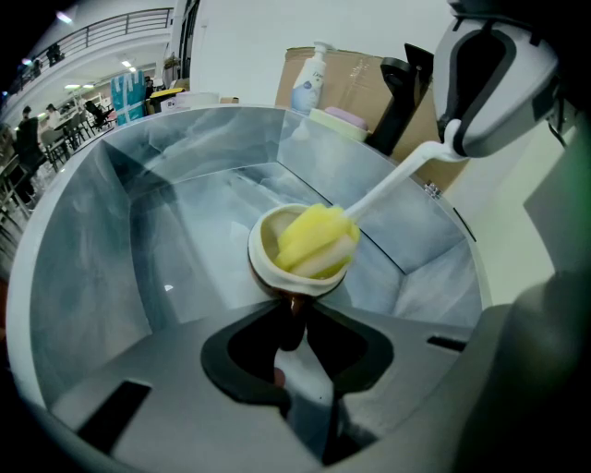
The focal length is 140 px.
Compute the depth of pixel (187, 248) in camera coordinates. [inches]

Roughly 5.8 in from the viewpoint.

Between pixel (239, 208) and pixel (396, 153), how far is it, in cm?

It's about 34.8 cm.

